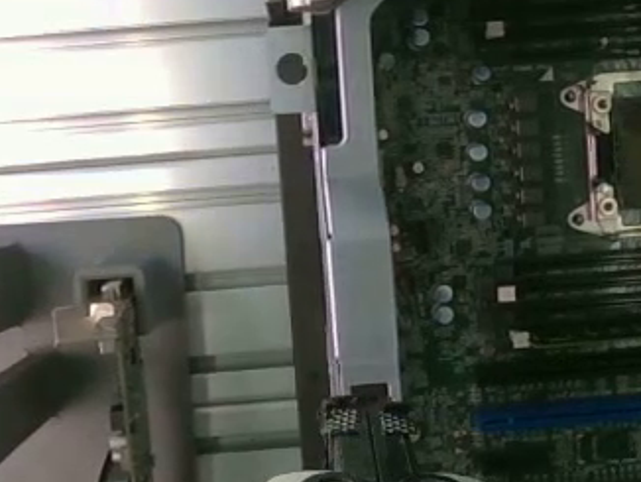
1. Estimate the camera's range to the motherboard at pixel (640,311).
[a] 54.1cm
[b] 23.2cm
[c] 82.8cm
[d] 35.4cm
d
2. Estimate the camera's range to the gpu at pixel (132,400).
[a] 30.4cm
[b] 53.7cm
a
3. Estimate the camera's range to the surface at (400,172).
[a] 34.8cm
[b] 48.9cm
a
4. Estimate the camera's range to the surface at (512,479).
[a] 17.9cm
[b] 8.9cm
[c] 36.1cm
c
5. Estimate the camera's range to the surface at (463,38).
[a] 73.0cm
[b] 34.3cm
b
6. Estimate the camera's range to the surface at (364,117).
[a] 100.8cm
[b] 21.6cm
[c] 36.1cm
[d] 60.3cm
b
